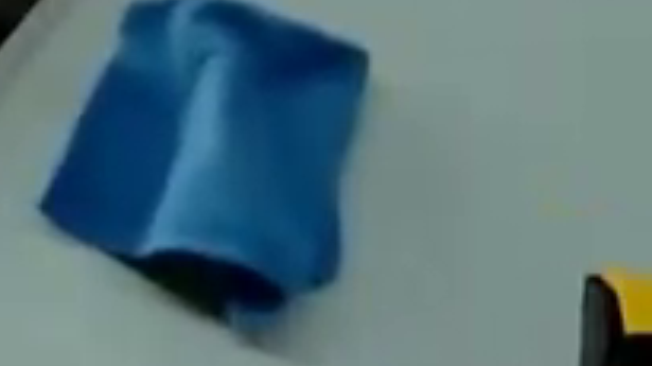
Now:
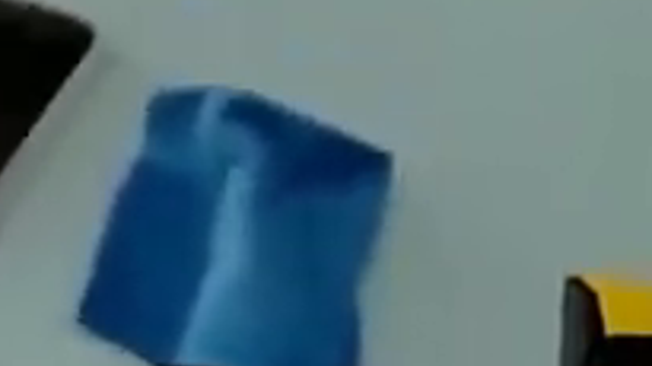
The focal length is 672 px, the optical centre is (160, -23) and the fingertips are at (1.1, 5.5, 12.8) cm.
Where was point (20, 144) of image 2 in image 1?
out of view
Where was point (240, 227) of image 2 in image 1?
[213, 118]
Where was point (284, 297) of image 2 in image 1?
[259, 187]
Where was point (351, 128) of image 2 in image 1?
[325, 27]
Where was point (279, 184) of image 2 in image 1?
[255, 80]
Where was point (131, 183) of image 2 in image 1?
[104, 83]
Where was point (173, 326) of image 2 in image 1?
[141, 217]
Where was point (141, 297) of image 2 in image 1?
[108, 191]
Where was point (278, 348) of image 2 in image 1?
[251, 233]
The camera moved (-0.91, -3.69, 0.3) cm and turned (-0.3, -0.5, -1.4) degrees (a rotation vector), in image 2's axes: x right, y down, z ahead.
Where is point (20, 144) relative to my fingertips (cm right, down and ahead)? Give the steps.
Same point in image 1: out of view, so can't triangulate
Estimated depth ≈ 24.9 cm
Right of the camera ≈ -5.4 cm
Down from the camera ≈ 6.4 cm
From the fingertips = (right, down, depth) - fingertips = (-5.4, 6.4, 24.9) - (1.1, 5.5, 12.8) = (-6.5, 0.9, 12.1) cm
Between the fingers? no
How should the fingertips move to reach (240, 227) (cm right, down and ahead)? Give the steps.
Same point in image 1: (213, 118)
Lens distortion: too large to triangulate
Estimated depth ≈ 19.5 cm
Right of the camera ≈ 2.4 cm
Down from the camera ≈ 7.6 cm
From the fingertips = (right, down, depth) - fingertips = (2.4, 7.6, 19.5) - (1.1, 5.5, 12.8) = (1.3, 2.1, 6.7) cm
Between the fingers? no
